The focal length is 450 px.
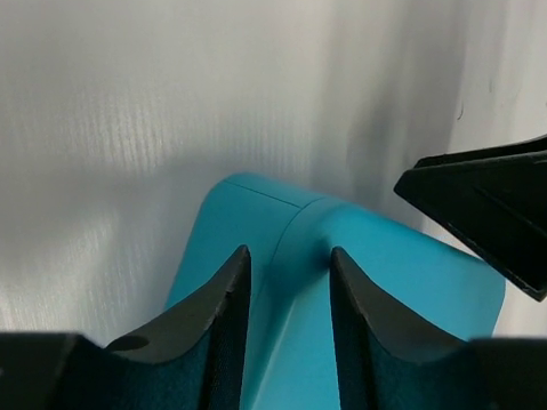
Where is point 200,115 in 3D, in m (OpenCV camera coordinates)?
(-0.029, -0.035, 0.178)

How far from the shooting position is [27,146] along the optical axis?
143 mm

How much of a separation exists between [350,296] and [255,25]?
0.422ft

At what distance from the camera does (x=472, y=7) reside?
27.9 centimetres

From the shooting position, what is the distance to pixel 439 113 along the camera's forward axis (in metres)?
0.28

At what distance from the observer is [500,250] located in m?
0.19

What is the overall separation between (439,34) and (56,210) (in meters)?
0.23

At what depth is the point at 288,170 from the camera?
0.700ft

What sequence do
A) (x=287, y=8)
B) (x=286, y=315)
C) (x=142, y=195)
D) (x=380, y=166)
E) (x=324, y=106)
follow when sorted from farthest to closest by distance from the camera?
(x=380, y=166) > (x=324, y=106) > (x=287, y=8) > (x=142, y=195) > (x=286, y=315)

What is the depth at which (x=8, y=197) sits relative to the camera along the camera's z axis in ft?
0.47

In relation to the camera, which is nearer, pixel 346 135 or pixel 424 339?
pixel 424 339

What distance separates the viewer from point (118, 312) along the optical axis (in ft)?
0.58

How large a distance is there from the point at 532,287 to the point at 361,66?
0.433 ft

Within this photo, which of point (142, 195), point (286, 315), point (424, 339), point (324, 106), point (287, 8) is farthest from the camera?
point (324, 106)

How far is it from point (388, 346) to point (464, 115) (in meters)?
0.27

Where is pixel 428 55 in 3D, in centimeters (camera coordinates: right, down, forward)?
(9.3, -9.0, 26.3)

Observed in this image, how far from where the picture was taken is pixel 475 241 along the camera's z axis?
0.20 metres

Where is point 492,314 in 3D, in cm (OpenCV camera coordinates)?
(12.5, 6.3, 24.8)

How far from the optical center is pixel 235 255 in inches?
5.38

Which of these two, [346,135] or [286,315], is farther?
[346,135]

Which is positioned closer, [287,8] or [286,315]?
[286,315]

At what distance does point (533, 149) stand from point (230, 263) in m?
0.20
